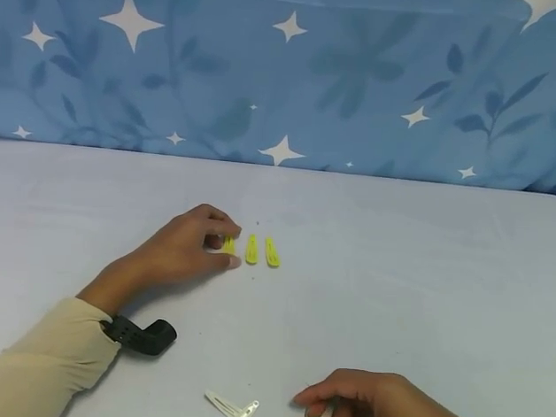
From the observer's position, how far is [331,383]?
344 mm

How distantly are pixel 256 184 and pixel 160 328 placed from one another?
0.272 metres

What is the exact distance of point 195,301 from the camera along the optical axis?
0.419 metres

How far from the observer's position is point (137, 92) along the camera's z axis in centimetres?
49.5

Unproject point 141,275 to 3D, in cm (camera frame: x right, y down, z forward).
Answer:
(-12.1, 6.6, 35.4)

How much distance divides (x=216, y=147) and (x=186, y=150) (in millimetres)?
43

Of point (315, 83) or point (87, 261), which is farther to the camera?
point (315, 83)

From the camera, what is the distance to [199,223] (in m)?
0.422

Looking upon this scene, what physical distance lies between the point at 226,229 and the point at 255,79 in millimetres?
187

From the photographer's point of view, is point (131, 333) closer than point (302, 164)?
Yes

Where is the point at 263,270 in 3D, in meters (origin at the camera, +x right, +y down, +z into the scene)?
(-0.017, 0.077, 0.466)

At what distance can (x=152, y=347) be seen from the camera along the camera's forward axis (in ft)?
1.160

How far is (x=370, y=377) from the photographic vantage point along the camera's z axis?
339 mm

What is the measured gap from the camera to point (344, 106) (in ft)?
1.703

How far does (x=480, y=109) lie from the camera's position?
538mm

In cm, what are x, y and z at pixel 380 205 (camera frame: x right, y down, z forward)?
(13.0, -0.3, 57.6)

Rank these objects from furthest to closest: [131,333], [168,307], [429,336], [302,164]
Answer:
[302,164], [429,336], [168,307], [131,333]

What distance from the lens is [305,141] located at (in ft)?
1.850

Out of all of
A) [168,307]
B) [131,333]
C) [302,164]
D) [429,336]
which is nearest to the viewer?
[131,333]

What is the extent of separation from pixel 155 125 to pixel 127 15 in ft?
0.482

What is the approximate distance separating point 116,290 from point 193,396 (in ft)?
0.414

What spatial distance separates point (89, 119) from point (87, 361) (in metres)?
0.357
